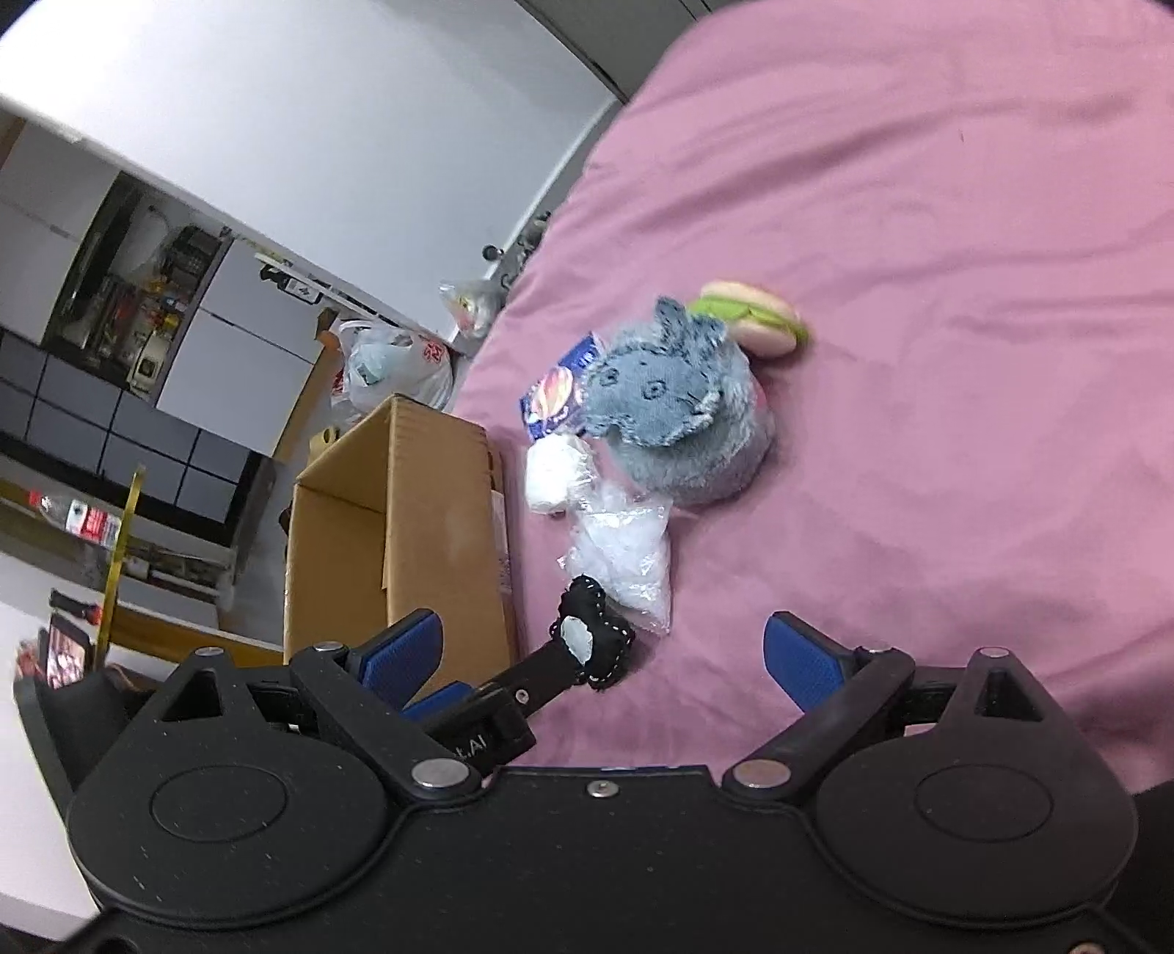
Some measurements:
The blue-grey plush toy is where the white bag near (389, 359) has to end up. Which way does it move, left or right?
right
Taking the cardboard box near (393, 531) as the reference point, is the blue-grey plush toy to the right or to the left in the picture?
right
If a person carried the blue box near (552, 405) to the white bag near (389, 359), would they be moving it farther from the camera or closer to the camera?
farther
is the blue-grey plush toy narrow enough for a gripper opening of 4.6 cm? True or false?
false
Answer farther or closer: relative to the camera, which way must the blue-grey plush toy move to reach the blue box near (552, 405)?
farther
